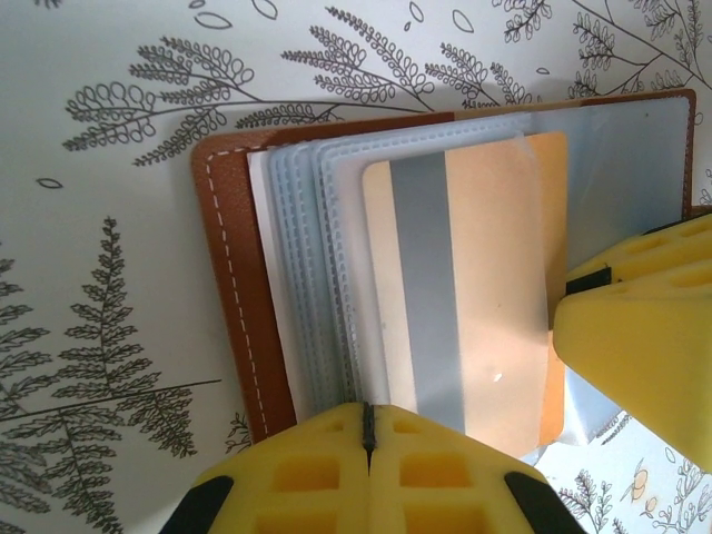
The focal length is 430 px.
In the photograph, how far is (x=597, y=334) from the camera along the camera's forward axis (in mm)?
95

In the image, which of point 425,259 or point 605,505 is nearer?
point 425,259

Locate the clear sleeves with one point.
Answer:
[324, 279]

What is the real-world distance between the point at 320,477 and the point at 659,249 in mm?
97

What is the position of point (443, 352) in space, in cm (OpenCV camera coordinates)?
(1.9, 1.9, 9.6)

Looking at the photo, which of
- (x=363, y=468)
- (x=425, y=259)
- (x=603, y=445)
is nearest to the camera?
(x=363, y=468)

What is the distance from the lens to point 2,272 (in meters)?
0.069

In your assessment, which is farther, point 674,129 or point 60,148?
point 674,129

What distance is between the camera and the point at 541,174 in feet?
0.329

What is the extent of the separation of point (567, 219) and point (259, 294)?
0.082 meters

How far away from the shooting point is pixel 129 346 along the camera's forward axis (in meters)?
0.080

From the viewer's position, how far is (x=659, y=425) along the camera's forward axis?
8.5 centimetres

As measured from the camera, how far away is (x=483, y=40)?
10.5cm

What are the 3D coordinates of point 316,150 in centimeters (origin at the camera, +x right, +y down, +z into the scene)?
(-0.8, -2.1, 7.7)

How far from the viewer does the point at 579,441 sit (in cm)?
13.2

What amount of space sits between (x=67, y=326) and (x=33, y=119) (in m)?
0.034

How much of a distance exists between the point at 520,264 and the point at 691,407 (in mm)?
42

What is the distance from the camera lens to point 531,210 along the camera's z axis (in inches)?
3.95
